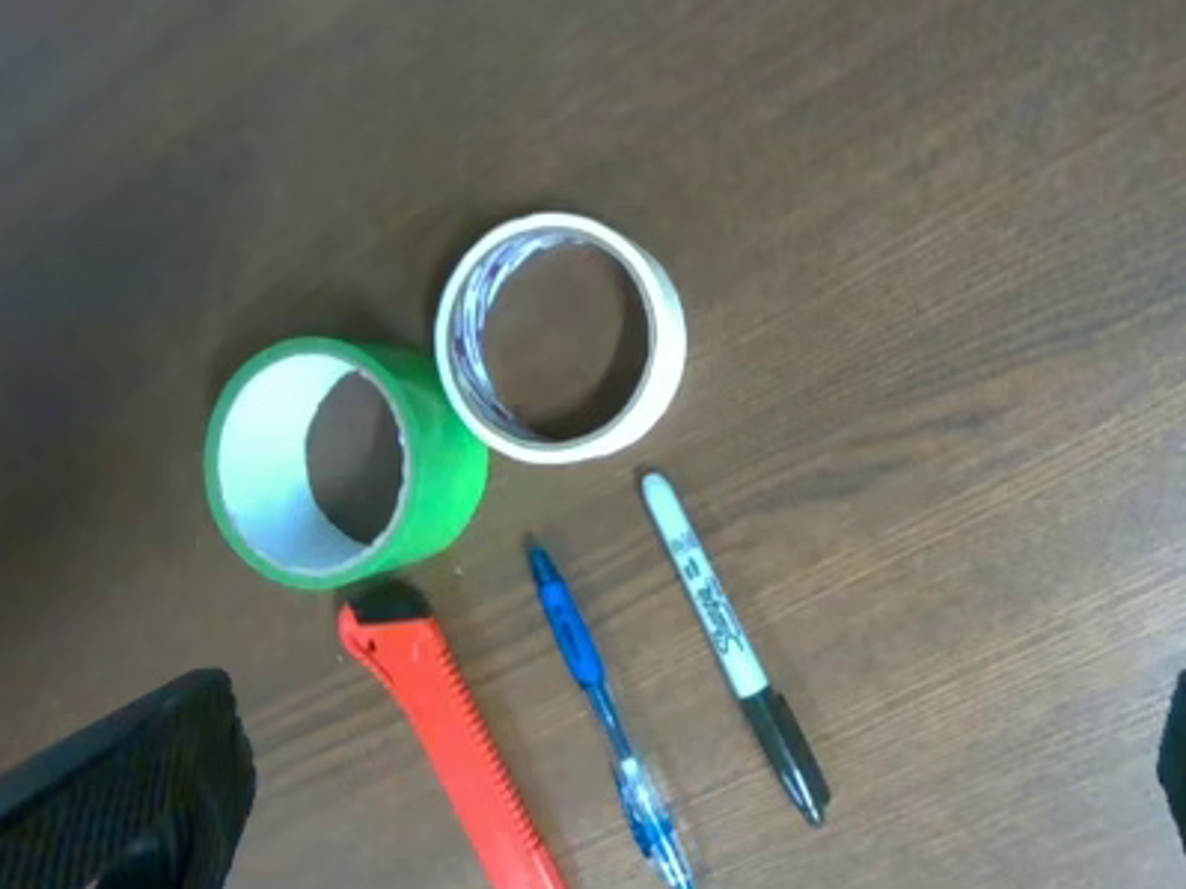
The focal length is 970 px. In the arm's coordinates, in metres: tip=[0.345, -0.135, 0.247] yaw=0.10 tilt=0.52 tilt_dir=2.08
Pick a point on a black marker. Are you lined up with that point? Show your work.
Black marker: pixel (771, 721)
Where the gripper would land: (876, 494)
Offset right in the picture ≈ -0.036 m
Offset up in the picture ≈ -0.081 m
Picture right, in the arm's axes = (cos(yaw), sin(yaw)) = (cos(0.10), sin(0.10)) = (0.995, 0.100)
Picture up, in the arm's axes = (-sin(yaw), cos(yaw)) = (-0.100, 0.995)
Move = offset right × picture right + offset up × picture up = -0.036 × (0.995, 0.100) + (-0.081) × (-0.100, 0.995) = (-0.028, -0.084) m
Target = tip + move = (0.345, -0.135) + (-0.028, -0.084) = (0.317, -0.219) m
Distance to move = √((-0.028)² + (-0.084)²) = 0.089 m
Lined up (within 0.02 m)? 0.089 ≥ 0.02, so no
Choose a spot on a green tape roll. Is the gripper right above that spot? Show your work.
Green tape roll: pixel (269, 515)
Where the gripper would land: (876, 494)
Offset right in the picture ≈ -0.225 m
Offset up in the picture ≈ -0.013 m
Picture right, in the arm's axes = (cos(yaw), sin(yaw)) = (cos(0.10), sin(0.10)) = (0.995, 0.100)
Picture up, in the arm's axes = (-sin(yaw), cos(yaw)) = (-0.100, 0.995)
Move = offset right × picture right + offset up × picture up = -0.225 × (0.995, 0.100) + (-0.013) × (-0.100, 0.995) = (-0.223, -0.035) m
Target = tip + move = (0.345, -0.135) + (-0.223, -0.035) = (0.122, -0.170) m
Distance to move = √((-0.223)² + (-0.035)²) = 0.226 m
Lined up (within 0.02 m)? 0.226 ≥ 0.02, so no
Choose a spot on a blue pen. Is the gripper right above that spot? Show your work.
Blue pen: pixel (646, 810)
Where the gripper would land: (876, 494)
Offset right in the picture ≈ -0.083 m
Offset up in the picture ≈ -0.118 m
Picture right, in the arm's axes = (cos(yaw), sin(yaw)) = (cos(0.10), sin(0.10)) = (0.995, 0.100)
Picture up, in the arm's axes = (-sin(yaw), cos(yaw)) = (-0.100, 0.995)
Move = offset right × picture right + offset up × picture up = -0.083 × (0.995, 0.100) + (-0.118) × (-0.100, 0.995) = (-0.071, -0.126) m
Target = tip + move = (0.345, -0.135) + (-0.071, -0.126) = (0.274, -0.261) m
Distance to move = √((-0.071)² + (-0.126)²) = 0.145 m
Lined up (within 0.02 m)? 0.145 ≥ 0.02, so no
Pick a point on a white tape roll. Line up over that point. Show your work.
White tape roll: pixel (539, 233)
Where the gripper would land: (876, 494)
Offset right in the picture ≈ -0.122 m
Offset up in the picture ≈ 0.094 m
Picture right, in the arm's axes = (cos(yaw), sin(yaw)) = (cos(0.10), sin(0.10)) = (0.995, 0.100)
Picture up, in the arm's axes = (-sin(yaw), cos(yaw)) = (-0.100, 0.995)
Move = offset right × picture right + offset up × picture up = -0.122 × (0.995, 0.100) + 0.094 × (-0.100, 0.995) = (-0.131, 0.081) m
Target = tip + move = (0.345, -0.135) + (-0.131, 0.081) = (0.214, -0.054) m
Distance to move = √((-0.131)² + 0.081²) = 0.154 m
Lined up already (within 0.02 m)? 0.154 ≥ 0.02, so no
